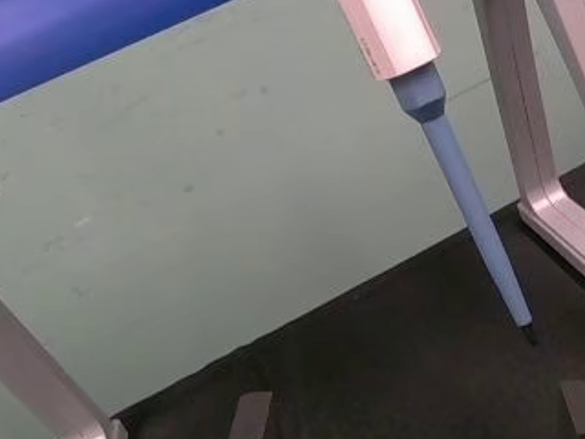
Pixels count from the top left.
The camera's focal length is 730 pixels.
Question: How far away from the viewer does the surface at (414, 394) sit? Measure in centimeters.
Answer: 33.6cm.

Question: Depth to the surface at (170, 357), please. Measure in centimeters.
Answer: 74.8cm.

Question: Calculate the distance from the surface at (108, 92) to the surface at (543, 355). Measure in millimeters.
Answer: 455mm.

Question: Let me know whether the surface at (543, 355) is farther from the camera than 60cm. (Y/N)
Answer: N.

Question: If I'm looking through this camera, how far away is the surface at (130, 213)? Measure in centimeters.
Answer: 68.6cm.

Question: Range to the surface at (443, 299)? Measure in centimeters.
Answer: 38.1cm.

